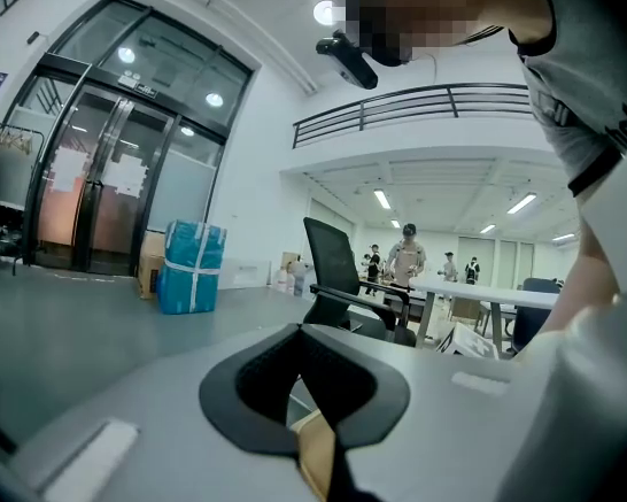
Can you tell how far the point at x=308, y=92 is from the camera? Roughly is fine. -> 316 centimetres
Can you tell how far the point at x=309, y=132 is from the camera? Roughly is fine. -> 303 centimetres
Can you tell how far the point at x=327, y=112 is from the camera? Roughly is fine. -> 277 centimetres
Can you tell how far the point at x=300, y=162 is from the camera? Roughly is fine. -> 290 centimetres
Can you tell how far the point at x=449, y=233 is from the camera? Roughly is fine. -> 533 centimetres
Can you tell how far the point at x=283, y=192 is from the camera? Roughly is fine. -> 329 centimetres
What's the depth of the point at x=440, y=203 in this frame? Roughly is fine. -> 383 centimetres
